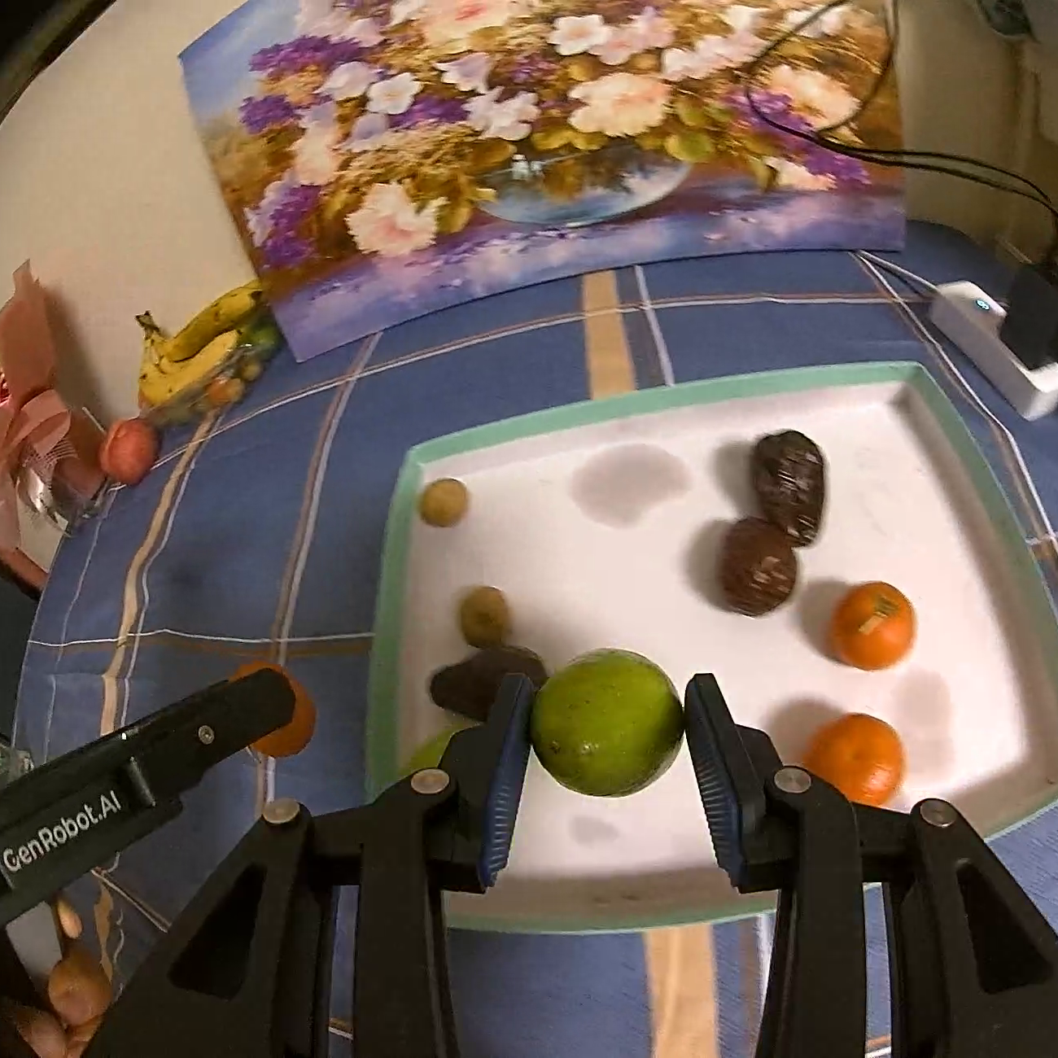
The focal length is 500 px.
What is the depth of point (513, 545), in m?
0.24
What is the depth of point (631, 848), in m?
0.17
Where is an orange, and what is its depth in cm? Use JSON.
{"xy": [857, 751], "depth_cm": 14.2}
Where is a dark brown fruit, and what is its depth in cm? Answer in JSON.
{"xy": [789, 475], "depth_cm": 20.4}
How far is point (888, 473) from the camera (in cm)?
22.5
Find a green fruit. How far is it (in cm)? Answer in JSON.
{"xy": [608, 718], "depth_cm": 10.3}
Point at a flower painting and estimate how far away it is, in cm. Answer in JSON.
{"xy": [404, 159], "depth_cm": 27.4}
